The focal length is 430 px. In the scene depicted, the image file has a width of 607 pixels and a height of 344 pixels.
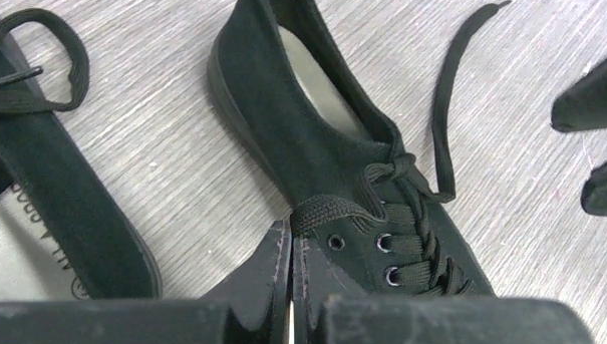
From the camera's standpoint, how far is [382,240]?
0.201 m

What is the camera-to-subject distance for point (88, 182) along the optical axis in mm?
178

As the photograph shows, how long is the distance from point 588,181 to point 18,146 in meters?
0.194

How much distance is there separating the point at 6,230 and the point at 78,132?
2.33 inches

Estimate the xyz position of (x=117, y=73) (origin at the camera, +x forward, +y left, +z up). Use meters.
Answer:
(0.225, 0.097, 0.051)

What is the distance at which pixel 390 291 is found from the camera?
7.89 inches

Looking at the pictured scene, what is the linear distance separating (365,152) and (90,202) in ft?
0.381

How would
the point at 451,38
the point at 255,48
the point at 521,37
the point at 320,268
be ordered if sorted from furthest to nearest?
the point at 521,37
the point at 451,38
the point at 255,48
the point at 320,268

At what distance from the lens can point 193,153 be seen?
0.229 meters

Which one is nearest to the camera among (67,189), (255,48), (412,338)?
(412,338)

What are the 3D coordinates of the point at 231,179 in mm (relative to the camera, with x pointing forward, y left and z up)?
(233, 39, -4)

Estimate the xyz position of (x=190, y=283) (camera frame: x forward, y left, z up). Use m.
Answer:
(0.215, 0.057, -0.056)

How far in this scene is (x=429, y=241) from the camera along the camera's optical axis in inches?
8.19

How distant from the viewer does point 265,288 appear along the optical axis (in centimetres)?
8.9

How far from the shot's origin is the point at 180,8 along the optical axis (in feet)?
0.802

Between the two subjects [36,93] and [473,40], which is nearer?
[36,93]

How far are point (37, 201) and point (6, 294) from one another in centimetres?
4.8

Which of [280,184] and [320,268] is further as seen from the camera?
[280,184]

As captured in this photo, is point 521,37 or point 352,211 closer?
point 352,211

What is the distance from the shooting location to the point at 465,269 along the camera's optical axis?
0.215m

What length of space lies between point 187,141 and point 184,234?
0.049m

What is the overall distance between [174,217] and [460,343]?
0.203 meters

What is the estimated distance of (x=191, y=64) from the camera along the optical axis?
0.240 meters
